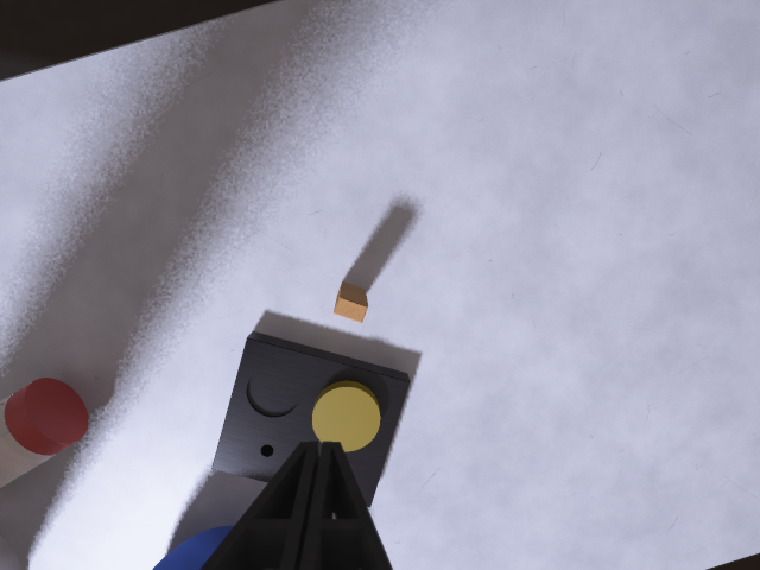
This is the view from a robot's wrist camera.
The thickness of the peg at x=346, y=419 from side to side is 4.7 cm.
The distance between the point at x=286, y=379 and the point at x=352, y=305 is 9.3 cm.
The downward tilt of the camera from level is 81 deg.
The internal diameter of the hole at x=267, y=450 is 0.9 cm.
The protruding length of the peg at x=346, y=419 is 1.2 cm.
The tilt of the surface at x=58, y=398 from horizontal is 90 deg.
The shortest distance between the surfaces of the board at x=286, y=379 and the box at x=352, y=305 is 4.1 cm.
